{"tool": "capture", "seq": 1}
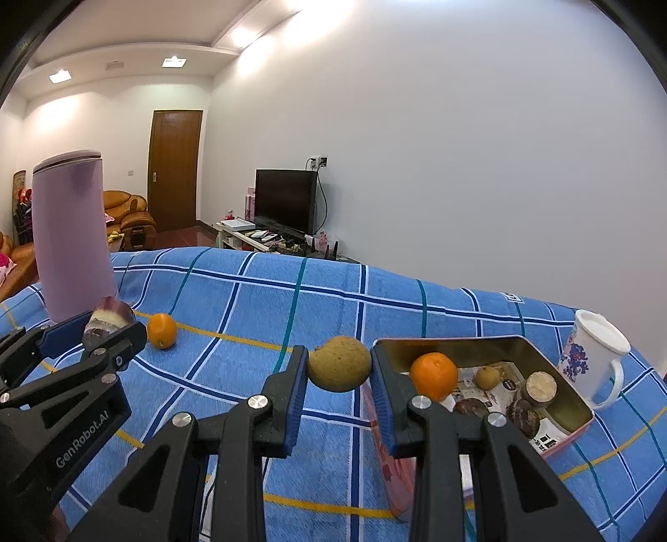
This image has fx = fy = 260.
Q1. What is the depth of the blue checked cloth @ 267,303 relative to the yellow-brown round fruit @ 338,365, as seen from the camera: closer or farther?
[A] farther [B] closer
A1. [A] farther

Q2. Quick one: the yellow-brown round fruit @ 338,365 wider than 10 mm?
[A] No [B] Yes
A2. [B] Yes

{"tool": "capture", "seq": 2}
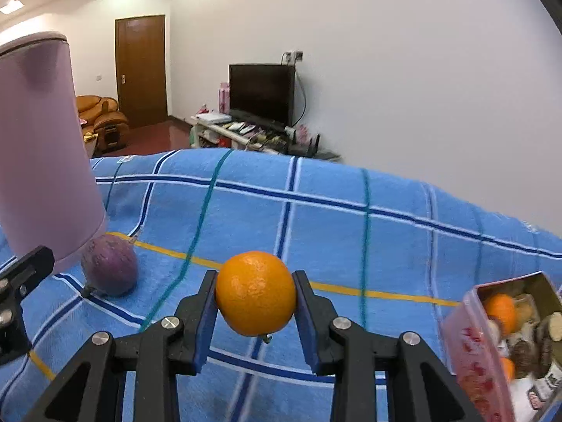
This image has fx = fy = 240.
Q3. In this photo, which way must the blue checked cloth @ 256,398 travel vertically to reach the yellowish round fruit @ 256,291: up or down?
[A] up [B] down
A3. [A] up

